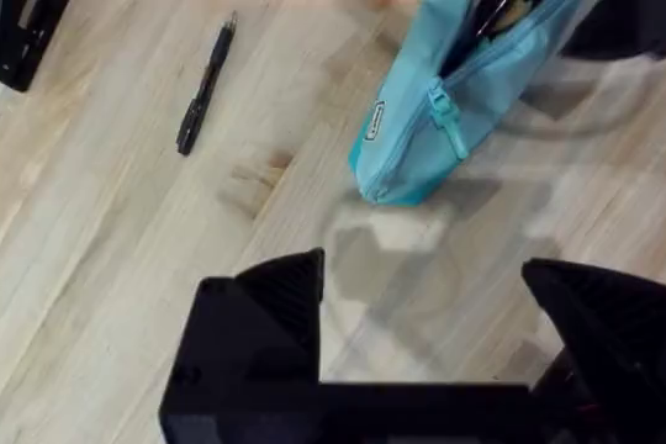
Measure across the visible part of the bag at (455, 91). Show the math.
True size ≈ 9.7 cm
Endpoints: (394, 61), (503, 115)
Size in pixels = √((503 − 394)² + (115 − 61)²) = 122 px
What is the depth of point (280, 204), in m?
0.429
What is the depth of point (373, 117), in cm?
37.6
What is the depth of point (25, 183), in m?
0.487
